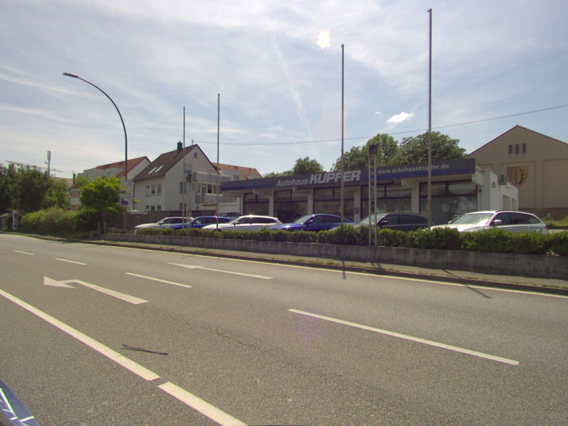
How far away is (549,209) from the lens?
44.7 m

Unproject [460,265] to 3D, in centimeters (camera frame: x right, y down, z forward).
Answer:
(442, 127, 895)

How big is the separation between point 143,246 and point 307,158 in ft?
141

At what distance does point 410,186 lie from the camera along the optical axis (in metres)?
21.3

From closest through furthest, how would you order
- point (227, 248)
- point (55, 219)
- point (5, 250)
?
1. point (227, 248)
2. point (5, 250)
3. point (55, 219)

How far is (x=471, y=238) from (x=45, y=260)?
47.2 feet

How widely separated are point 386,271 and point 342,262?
1.94 m

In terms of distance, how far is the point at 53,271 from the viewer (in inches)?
397

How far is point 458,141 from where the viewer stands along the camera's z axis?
143ft

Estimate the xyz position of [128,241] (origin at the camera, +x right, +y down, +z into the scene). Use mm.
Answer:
(-9394, 1706, 21275)

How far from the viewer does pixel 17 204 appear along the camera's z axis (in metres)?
50.2

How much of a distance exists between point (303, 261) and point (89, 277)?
587 cm

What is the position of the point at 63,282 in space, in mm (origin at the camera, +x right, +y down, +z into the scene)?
(-5184, 1588, 8234)

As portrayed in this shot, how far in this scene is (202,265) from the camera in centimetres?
1118

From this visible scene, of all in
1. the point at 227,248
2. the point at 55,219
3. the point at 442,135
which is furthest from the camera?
the point at 442,135

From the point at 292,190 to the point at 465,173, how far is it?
1286 centimetres

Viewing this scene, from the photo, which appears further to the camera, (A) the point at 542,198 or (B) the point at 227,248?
(A) the point at 542,198

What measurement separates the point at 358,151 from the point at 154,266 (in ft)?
142

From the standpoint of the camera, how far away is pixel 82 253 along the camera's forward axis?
52.1 feet

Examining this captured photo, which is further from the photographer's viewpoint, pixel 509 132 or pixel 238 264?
pixel 509 132

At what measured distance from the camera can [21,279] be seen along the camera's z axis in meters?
8.71

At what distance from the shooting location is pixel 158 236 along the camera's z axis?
1906cm

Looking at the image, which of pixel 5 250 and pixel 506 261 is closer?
pixel 506 261
